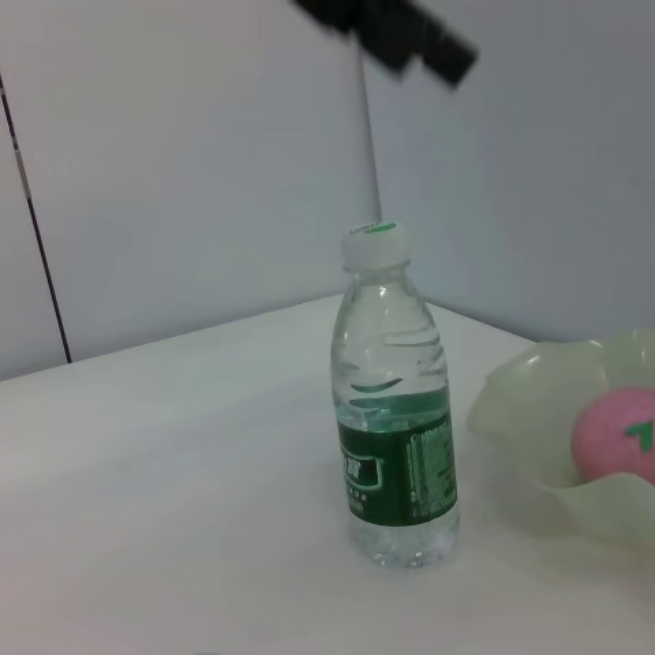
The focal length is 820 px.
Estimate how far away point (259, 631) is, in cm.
40.3
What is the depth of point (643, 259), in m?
0.61
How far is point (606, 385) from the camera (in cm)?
54.5
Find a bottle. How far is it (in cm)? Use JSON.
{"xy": [396, 410], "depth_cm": 40.3}
